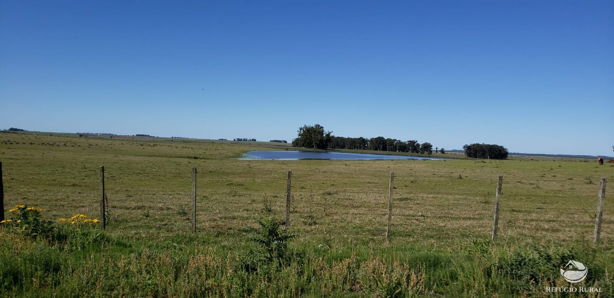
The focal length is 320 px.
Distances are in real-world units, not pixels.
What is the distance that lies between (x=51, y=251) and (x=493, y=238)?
11556 millimetres

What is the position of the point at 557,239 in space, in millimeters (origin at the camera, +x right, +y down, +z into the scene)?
(8414, 3043, 10727)

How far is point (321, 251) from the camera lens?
295 inches

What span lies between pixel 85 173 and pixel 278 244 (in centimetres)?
3081

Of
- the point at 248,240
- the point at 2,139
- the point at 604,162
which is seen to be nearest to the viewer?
the point at 248,240

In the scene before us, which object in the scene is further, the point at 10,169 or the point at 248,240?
the point at 10,169

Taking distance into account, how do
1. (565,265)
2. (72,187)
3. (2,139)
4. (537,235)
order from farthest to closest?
1. (2,139)
2. (72,187)
3. (537,235)
4. (565,265)

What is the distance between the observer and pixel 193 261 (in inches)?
231

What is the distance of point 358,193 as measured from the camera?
76.2 ft

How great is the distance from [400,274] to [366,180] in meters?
28.2

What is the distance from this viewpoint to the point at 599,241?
9883 millimetres

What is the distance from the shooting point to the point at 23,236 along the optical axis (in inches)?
272

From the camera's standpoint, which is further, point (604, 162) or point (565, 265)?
point (604, 162)

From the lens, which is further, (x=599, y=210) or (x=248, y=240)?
(x=599, y=210)

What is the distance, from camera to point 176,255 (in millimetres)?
6617

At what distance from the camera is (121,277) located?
17.9 ft

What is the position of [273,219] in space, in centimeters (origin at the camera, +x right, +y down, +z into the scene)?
(-75, 159, 718)

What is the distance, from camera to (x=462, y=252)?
7.17 m

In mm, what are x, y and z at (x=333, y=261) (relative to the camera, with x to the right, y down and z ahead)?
(517, 2211, 6277)

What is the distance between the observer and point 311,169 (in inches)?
1843

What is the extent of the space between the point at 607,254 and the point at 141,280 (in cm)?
962

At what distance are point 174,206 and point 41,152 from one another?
4889cm

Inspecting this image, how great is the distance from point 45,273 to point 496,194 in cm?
1128
